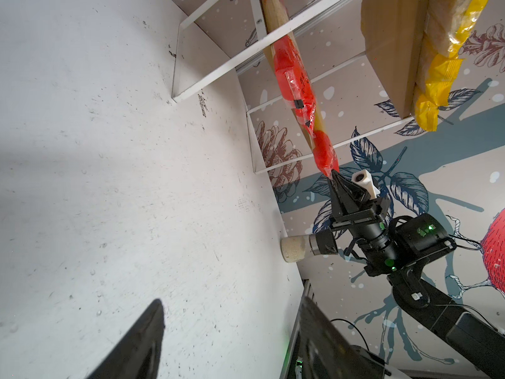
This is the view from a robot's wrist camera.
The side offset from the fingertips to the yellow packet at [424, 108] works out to 0.32 m to the right.
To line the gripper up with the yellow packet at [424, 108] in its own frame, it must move 0.04 m up.
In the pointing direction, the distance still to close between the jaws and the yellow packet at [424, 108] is 0.30 m.
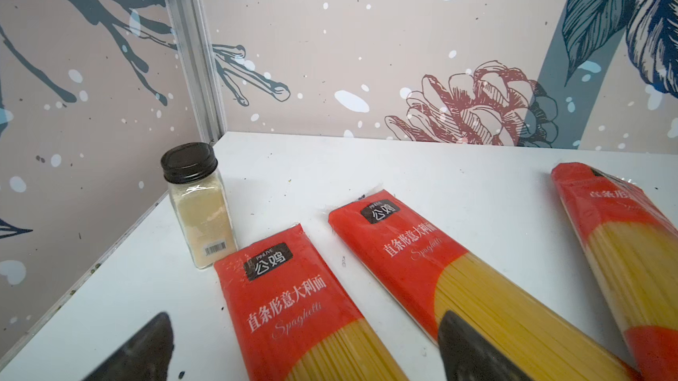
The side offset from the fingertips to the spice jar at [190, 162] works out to 0.09 m to the left.
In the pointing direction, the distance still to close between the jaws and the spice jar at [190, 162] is 0.13 m.
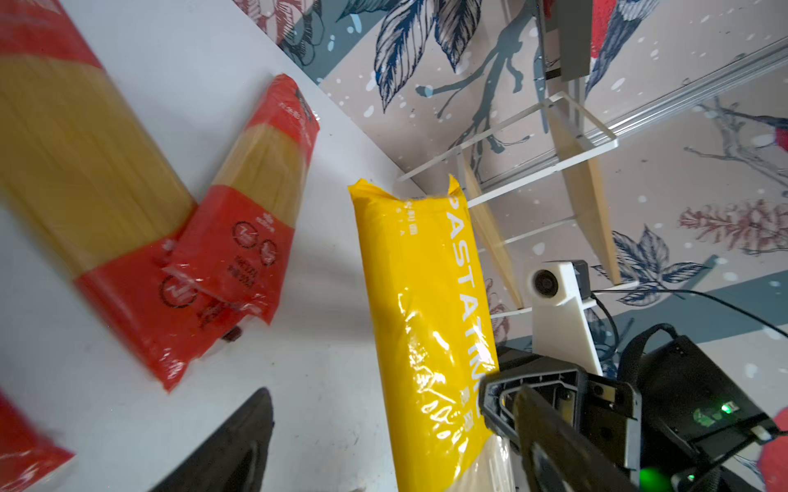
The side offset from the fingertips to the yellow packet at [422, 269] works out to 0.02 m to the right.
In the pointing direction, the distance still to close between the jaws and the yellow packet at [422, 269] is 0.06 m.
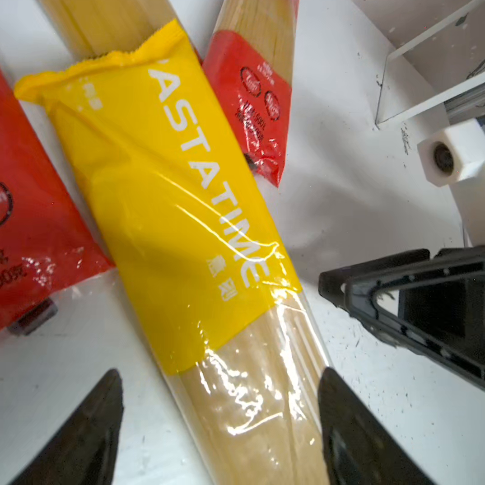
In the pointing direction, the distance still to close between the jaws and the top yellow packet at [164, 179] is 0.08 m.
